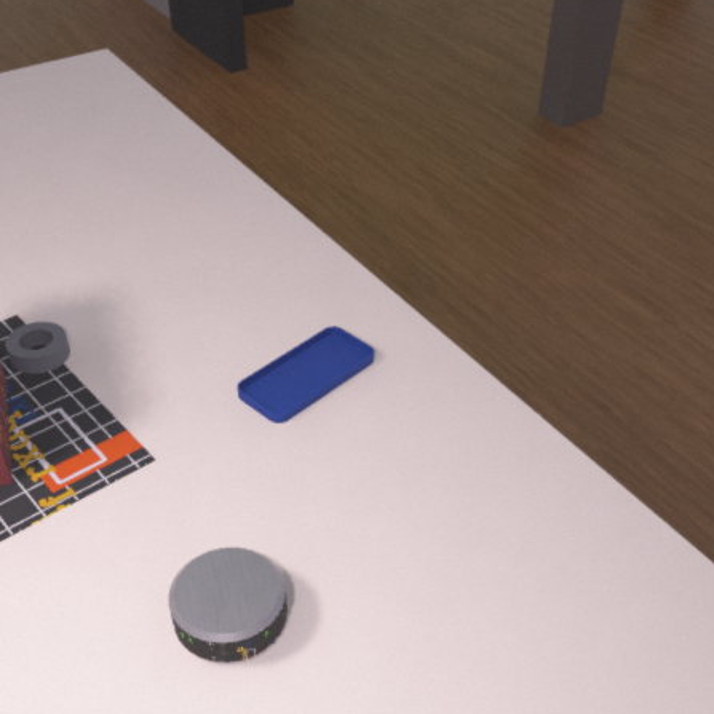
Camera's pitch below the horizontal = 39 degrees
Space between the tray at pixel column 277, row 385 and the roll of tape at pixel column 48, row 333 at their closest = 177 mm
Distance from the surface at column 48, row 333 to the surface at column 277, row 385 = 233 mm
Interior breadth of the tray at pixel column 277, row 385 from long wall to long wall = 60 mm
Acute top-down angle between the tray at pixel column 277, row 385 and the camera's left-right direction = 46 degrees
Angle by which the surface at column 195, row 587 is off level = 0 degrees
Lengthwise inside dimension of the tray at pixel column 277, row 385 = 131 mm
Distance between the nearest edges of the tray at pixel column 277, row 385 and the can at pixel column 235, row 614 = 171 mm
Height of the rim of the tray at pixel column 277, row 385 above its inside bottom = 9 mm
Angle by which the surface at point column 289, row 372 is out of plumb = 90 degrees
